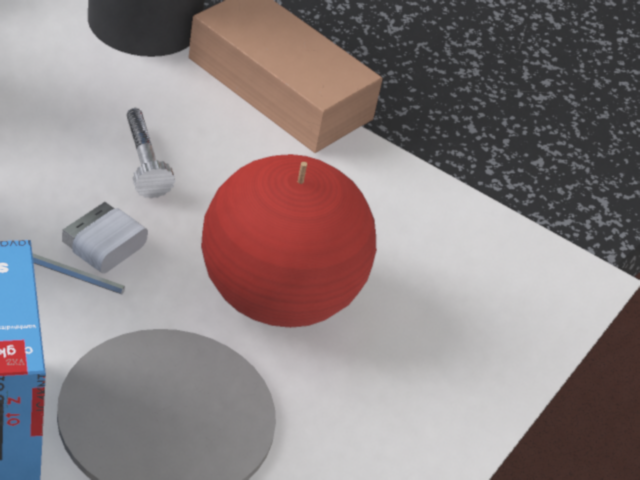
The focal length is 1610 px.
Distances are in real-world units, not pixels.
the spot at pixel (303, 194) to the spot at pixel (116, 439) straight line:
12.6 centimeters
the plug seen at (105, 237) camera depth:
71.6 centimeters
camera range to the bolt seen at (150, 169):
74.3 centimeters
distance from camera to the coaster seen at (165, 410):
66.3 centimeters
